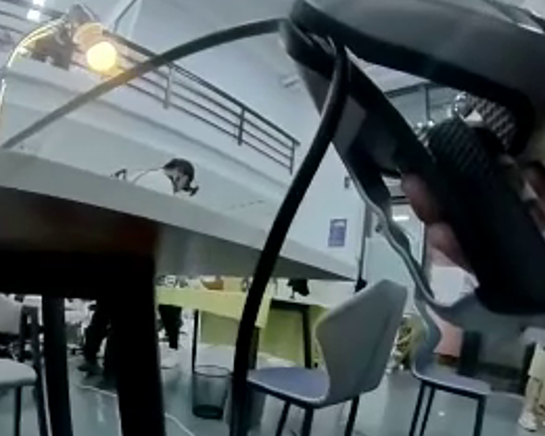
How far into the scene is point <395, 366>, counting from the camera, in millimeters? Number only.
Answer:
3818
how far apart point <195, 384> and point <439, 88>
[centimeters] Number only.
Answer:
546.9
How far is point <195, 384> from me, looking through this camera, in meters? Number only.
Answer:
1.500
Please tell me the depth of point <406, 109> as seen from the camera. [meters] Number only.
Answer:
5.227
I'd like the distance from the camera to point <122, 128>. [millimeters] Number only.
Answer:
3278
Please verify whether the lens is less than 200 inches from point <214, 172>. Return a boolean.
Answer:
True
